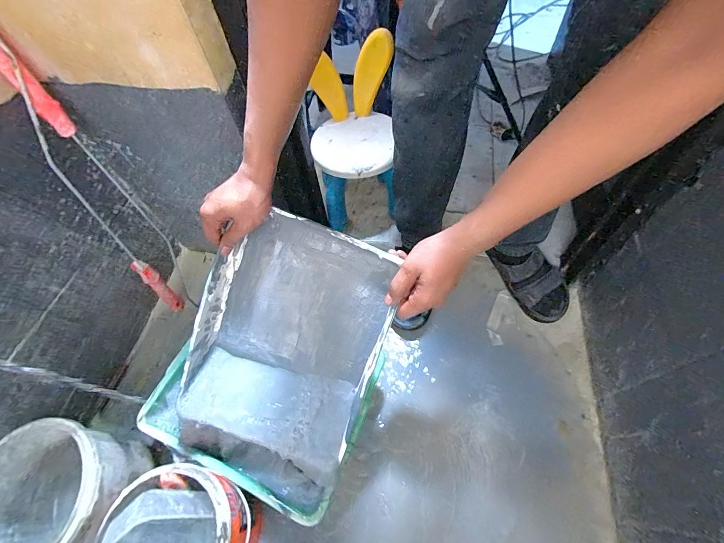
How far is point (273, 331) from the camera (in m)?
0.49
